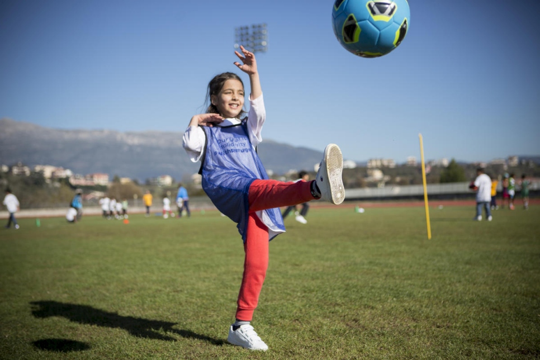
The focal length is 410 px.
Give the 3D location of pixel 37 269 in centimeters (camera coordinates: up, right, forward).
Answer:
(-166, -433, 772)

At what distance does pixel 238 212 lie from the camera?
3.36 m

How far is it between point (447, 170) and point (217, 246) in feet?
239

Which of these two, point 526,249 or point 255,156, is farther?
point 526,249

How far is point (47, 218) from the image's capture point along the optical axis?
120ft

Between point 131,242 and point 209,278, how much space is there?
678 cm

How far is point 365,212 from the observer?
27.9 m

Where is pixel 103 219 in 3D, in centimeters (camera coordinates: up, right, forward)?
(-286, -1193, 2962)

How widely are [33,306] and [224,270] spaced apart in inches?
112

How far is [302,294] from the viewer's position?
4.97m

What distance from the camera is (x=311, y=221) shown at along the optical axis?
20141mm

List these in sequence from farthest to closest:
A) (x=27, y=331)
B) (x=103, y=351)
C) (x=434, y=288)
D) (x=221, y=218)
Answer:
(x=221, y=218) > (x=434, y=288) > (x=27, y=331) > (x=103, y=351)

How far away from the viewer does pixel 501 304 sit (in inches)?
167

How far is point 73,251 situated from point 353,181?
63221 mm

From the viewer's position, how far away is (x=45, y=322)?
167 inches

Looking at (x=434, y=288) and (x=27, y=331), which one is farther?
(x=434, y=288)

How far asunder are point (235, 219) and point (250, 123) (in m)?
0.87

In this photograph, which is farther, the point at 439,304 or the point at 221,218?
the point at 221,218

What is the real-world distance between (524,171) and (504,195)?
1834 inches

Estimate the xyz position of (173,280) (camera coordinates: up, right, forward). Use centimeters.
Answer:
(-150, -144, 620)

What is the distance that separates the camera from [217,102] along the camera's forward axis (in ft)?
12.7

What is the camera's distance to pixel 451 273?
19.6 ft

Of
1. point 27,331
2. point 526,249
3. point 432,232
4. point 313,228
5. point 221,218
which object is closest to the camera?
point 27,331
